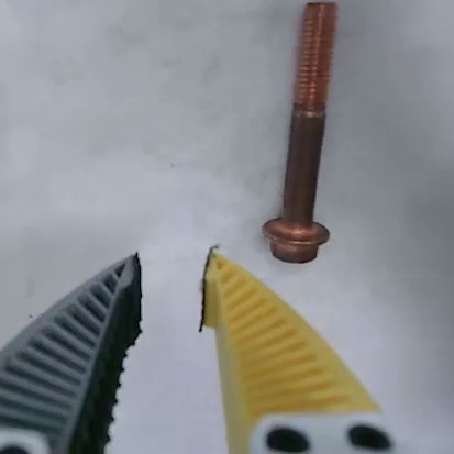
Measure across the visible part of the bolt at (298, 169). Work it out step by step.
True span ~ 8.2 cm
Edge pixels: (295, 262), (305, 7)
Span in the image = sqrt((305 - 295)**2 + (262 - 7)**2) = 255 px
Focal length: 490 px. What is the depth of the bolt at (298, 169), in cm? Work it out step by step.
Distance = focal length * true span / span in the image = 490 * 8.2 / 255 = 15.8 cm
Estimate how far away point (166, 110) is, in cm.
16.9
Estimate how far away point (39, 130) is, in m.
0.17
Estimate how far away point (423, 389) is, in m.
0.19
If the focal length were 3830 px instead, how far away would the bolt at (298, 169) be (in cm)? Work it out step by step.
Distance = focal length * true span / span in the image = 3830 * 8.2 / 255 = 123.2 cm
